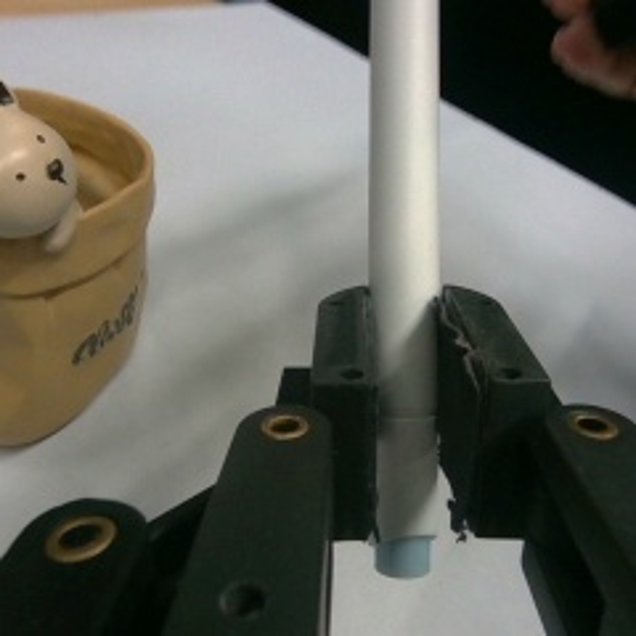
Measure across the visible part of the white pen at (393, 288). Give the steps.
True size ~ 1.1 cm
Endpoints: (369, 288), (438, 288)
Size in the image = 438 - 369 = 69 px
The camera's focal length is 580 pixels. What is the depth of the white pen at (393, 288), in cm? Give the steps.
Depth = focal length * true size / size in the image = 580 * 1.1 / 69 = 9.2 cm
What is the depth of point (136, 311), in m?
0.199
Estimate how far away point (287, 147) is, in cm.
37.4
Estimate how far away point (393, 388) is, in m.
0.095
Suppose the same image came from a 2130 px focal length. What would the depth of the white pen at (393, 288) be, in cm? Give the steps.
Depth = focal length * true size / size in the image = 2130 * 1.1 / 69 = 34.0 cm
